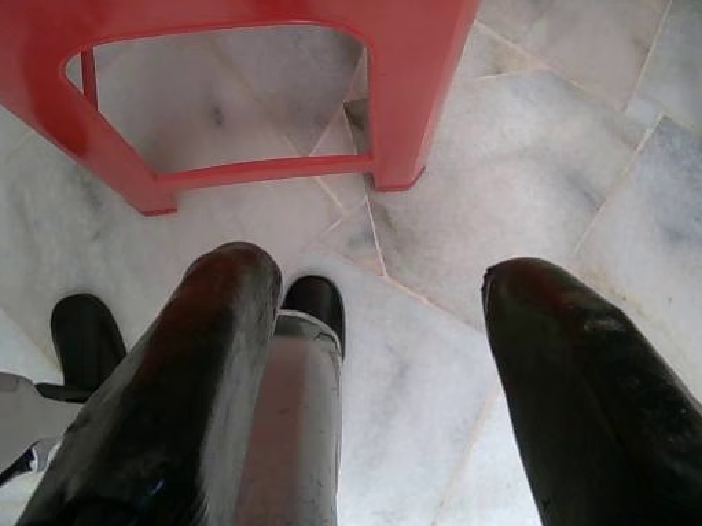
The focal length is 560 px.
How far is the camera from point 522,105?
0.668 m

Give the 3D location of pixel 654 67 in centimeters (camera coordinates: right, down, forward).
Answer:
(37.3, -24.0, 67.8)

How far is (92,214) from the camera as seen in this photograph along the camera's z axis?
646 millimetres

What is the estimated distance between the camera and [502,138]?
666 mm

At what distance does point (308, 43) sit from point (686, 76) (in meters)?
0.466

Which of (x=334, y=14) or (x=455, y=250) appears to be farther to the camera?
(x=455, y=250)

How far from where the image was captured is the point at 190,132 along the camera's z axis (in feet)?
2.127

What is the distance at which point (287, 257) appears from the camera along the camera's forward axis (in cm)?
65.4

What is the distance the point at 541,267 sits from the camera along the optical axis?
0.329ft

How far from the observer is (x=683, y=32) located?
681mm

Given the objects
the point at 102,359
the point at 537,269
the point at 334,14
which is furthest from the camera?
the point at 102,359

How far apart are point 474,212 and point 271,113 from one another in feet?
0.884

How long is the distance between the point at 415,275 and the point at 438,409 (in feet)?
0.530

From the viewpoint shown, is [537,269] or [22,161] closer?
[537,269]

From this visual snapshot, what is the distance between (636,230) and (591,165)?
0.315 ft

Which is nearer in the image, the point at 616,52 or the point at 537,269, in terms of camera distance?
the point at 537,269

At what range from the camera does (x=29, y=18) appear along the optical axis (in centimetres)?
24.4

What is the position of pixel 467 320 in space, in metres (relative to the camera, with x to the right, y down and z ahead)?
(0.137, 0.068, 0.663)

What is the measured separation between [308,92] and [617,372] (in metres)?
0.630

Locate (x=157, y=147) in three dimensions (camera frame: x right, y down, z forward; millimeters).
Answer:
(-231, -137, 647)

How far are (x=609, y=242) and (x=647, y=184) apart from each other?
86mm

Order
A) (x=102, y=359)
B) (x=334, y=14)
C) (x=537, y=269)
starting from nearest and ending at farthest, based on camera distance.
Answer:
(x=537, y=269)
(x=334, y=14)
(x=102, y=359)

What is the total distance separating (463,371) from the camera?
0.662m
